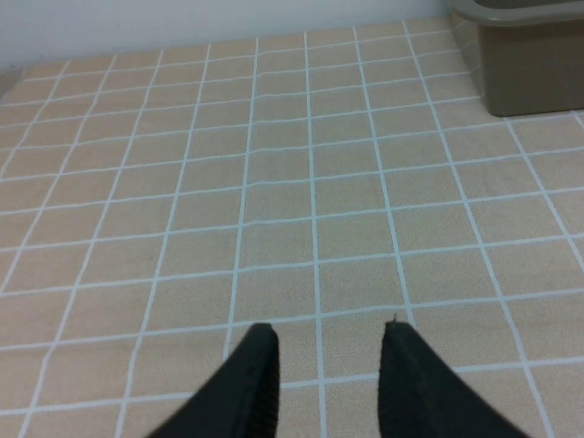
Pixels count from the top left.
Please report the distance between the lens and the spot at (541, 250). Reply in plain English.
In camera coordinates, the spot at (541, 250) has a depth of 29.6 centimeters.
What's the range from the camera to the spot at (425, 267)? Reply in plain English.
The image puts the spot at (425, 267) at a depth of 29.4 centimeters.
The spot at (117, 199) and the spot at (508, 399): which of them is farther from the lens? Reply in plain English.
As for the spot at (117, 199) and the spot at (508, 399), the farther away is the spot at (117, 199).
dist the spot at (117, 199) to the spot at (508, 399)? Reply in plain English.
As the crow flies, the spot at (117, 199) to the spot at (508, 399) is 27.6 centimeters.
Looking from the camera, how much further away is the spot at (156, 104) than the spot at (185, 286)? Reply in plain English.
Seen from the camera, the spot at (156, 104) lies further off than the spot at (185, 286) by about 16.3 centimeters.
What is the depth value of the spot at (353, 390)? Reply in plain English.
Measured from the camera, the spot at (353, 390) is 24.8 centimeters away.
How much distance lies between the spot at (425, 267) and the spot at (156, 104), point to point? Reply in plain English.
Straight-line distance, the spot at (425, 267) to the spot at (156, 104): 28.7 centimeters.
